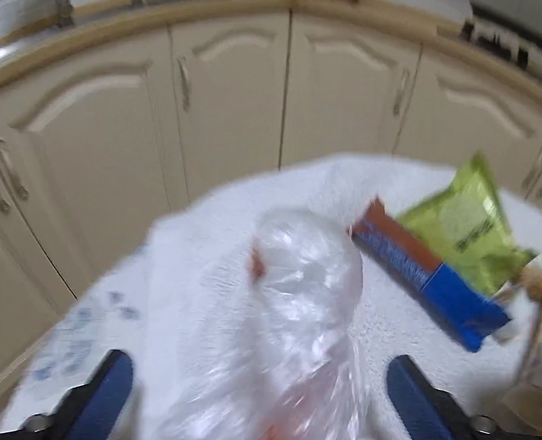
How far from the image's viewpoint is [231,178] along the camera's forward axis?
78.4cm

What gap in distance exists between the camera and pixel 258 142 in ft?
2.592

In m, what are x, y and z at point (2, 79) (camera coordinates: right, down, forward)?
(-0.350, -0.204, 0.291)

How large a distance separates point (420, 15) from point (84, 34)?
121.9 cm

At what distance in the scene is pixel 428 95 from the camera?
701 millimetres

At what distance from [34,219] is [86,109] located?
19.8 cm

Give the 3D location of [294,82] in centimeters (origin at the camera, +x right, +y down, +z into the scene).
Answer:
(6.0, -34.5, 75.9)

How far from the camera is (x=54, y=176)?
430 mm

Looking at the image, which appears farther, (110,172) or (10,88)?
(110,172)

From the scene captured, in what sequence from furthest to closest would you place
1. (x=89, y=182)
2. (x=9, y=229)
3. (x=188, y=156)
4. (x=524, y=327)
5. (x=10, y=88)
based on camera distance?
(x=188, y=156), (x=89, y=182), (x=9, y=229), (x=10, y=88), (x=524, y=327)

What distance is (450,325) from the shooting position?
0.447ft

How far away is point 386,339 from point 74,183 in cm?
51.8

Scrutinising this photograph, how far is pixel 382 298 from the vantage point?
15.0 cm

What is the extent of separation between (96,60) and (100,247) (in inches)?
14.10

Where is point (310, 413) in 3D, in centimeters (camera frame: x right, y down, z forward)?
(1.6, 7.2, 10.6)

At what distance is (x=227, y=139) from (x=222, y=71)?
0.550ft

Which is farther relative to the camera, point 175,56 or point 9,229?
point 175,56

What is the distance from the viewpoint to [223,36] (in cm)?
54.0

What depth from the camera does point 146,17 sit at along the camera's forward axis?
0.410m

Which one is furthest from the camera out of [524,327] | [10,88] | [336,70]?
[336,70]

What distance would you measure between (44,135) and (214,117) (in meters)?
0.348

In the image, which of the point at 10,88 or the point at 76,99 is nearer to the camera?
the point at 10,88

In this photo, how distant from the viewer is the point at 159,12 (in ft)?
1.394
